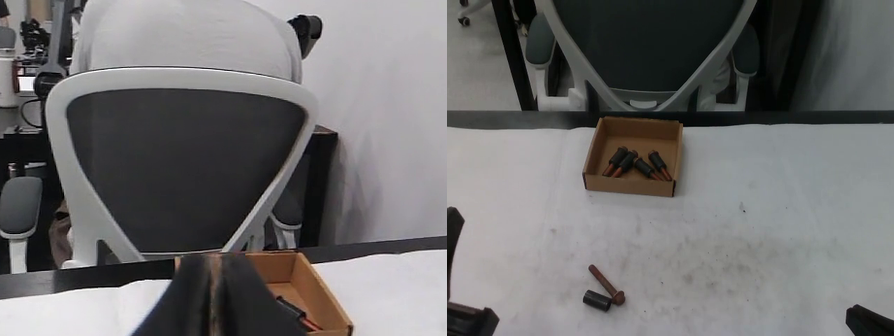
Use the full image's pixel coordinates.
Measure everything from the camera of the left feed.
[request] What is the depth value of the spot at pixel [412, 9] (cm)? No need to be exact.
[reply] 121 centimeters
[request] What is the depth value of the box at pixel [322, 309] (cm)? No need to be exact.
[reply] 50 centimeters
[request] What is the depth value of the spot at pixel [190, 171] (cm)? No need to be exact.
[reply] 77 centimeters
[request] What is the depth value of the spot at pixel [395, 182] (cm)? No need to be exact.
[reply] 133 centimeters
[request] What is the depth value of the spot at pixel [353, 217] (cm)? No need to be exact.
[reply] 153 centimeters
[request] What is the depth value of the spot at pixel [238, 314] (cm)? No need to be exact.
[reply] 9 centimeters
